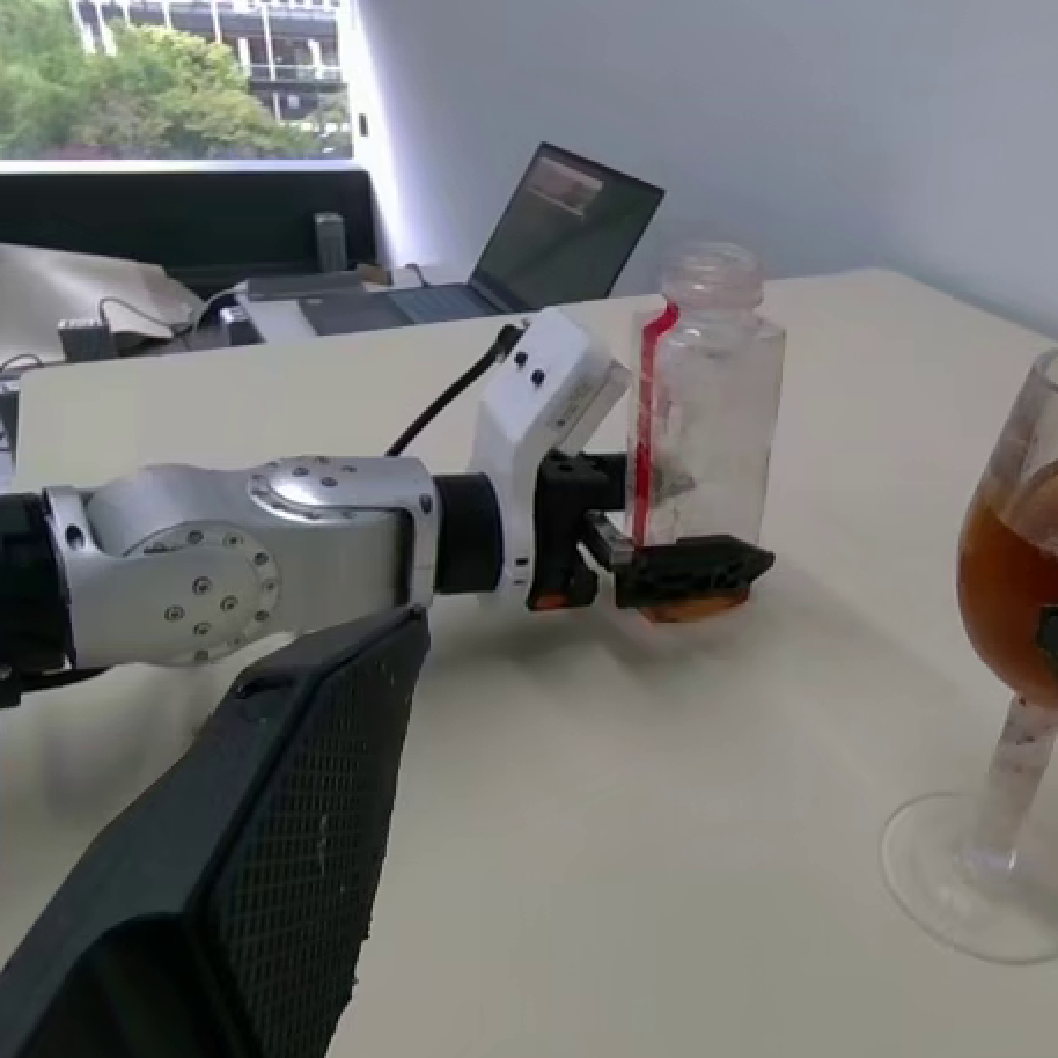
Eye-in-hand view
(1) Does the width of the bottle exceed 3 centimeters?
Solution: yep
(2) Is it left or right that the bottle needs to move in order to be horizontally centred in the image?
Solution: left
